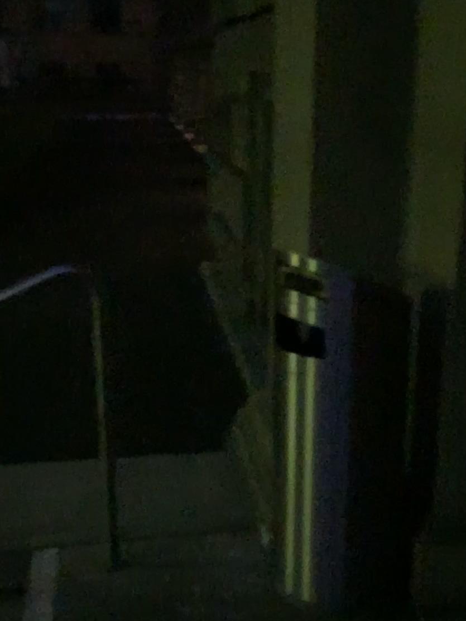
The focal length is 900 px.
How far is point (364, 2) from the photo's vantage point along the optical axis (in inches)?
102

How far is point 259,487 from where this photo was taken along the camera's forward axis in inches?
123

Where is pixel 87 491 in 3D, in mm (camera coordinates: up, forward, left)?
(-662, 3271, 531)

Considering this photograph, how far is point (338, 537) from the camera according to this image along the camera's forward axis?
247cm

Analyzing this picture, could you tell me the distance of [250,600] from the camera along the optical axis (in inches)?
102

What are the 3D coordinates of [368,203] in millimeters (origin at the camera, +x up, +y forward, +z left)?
(328, 2753, -413)

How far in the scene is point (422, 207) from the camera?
2.57m

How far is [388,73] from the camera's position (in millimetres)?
2670

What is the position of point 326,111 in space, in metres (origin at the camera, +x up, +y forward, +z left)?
(0.58, 2.65, -0.27)

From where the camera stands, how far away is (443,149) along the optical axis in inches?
93.1

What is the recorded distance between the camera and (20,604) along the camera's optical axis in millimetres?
2801

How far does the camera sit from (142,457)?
140 inches
